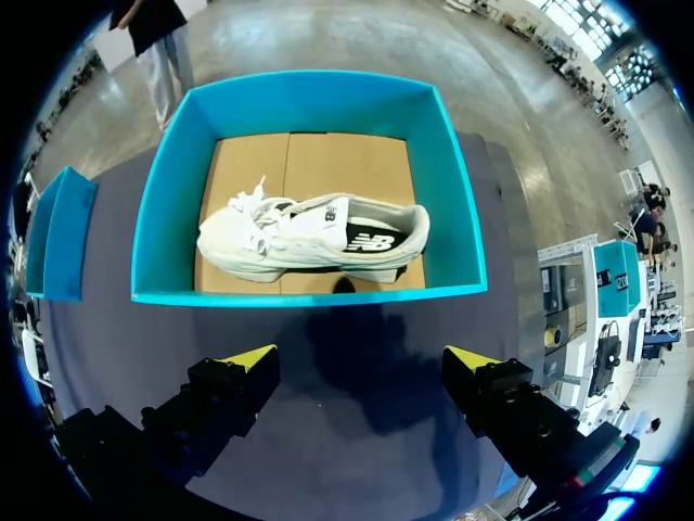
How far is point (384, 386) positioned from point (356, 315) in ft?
0.391

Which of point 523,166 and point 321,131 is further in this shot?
point 523,166

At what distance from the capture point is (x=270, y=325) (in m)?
0.293

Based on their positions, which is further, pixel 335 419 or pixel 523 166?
pixel 523 166

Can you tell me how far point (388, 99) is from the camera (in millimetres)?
272

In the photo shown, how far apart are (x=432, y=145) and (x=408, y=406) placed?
39.3 centimetres

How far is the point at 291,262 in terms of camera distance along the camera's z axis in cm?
22.7

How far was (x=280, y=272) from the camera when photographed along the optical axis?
0.274 metres

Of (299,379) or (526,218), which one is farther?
(526,218)

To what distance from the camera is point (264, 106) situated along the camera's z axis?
26.2 cm

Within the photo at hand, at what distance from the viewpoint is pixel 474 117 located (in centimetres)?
151.7

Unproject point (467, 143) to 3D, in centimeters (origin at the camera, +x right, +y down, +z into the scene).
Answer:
(23.0, -26.8, 40.7)

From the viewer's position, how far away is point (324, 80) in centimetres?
23.2

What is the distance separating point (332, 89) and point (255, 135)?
163mm

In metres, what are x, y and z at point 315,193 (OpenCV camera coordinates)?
(-0.070, -0.109, 0.324)

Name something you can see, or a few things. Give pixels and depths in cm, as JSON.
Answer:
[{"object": "dark insole", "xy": [373, 240], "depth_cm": 26.5}]

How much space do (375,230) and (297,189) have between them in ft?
0.475

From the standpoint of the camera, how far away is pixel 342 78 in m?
0.230
